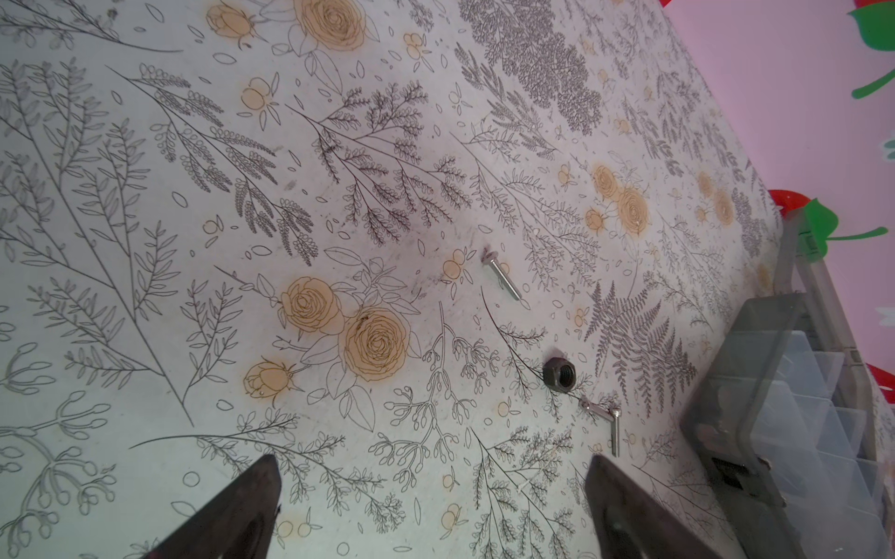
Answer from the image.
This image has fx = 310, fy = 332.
Q1. The gripper should steer clear of the silver screw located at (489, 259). Does that mean moving down or up in the image?
A1. down

Q2. Where is the black nut vertically in the frame compared to the silver screw, up or down?
A2. down

Q3. Judging by the picture, is the black nut right of the gripper or left of it?
A3. right

Q4. Would moving right or moving left take the gripper toward the silver screw?
A4. right

